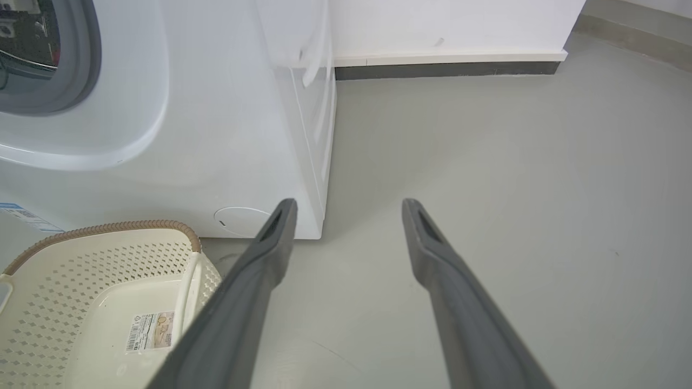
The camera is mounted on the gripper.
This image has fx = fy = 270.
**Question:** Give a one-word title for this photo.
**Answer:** Laundry

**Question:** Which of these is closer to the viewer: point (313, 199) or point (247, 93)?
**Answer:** point (247, 93)

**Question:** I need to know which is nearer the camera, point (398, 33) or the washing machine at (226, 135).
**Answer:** the washing machine at (226, 135)

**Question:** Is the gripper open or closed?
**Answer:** It is open

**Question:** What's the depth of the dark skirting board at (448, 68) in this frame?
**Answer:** about 80.5 cm

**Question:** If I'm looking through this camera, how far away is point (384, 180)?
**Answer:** about 60.0 cm

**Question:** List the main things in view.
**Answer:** Washing machine, plastic basket, gripper fingers, grey floor

